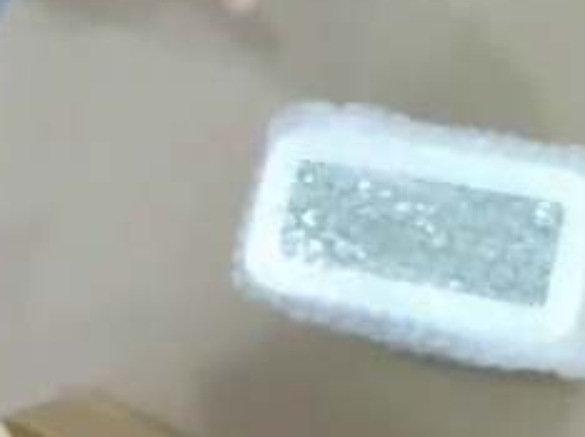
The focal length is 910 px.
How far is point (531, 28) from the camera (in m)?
0.411
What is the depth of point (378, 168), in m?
0.355
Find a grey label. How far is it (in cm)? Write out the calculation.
Pixel: (428, 225)
Edges: (286, 208), (552, 255)
Span in pixels = sqrt((552 - 286)**2 + (255 - 208)**2) = 270 px
Physical span ~ 10.6 cm
Distance = focal length * physical span / span in pixels = 910 * 10.6 / 270 = 35.7 cm
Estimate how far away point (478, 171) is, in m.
0.348
